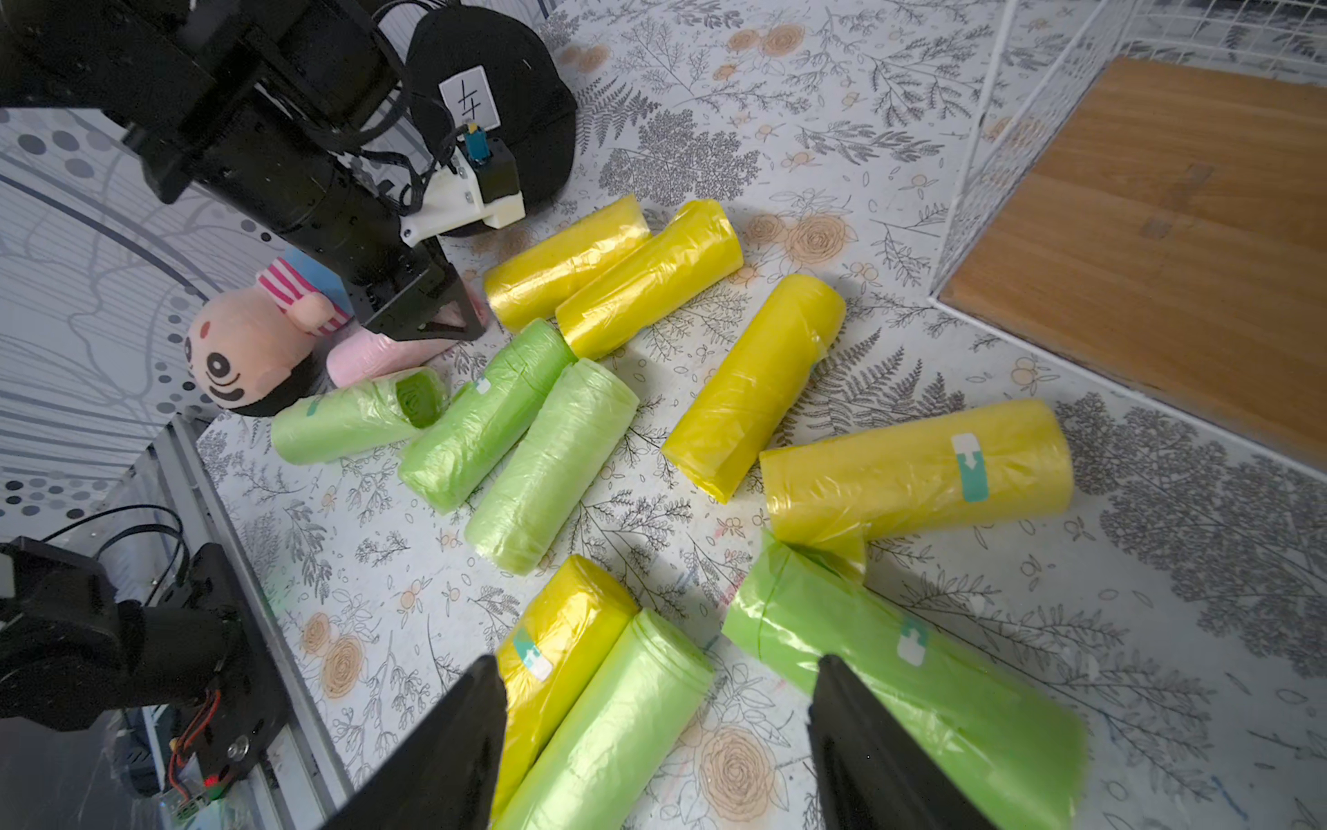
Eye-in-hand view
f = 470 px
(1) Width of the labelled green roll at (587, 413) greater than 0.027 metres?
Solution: Yes.
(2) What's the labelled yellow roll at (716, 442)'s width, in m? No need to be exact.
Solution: 0.05 metres.
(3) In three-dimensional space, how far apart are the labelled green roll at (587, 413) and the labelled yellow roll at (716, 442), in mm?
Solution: 88 millimetres.
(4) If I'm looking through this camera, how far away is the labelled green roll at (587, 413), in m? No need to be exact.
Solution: 0.30 metres.
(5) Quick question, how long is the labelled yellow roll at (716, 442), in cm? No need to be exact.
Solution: 13 centimetres.
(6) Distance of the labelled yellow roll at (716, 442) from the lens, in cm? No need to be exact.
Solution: 26 centimetres.
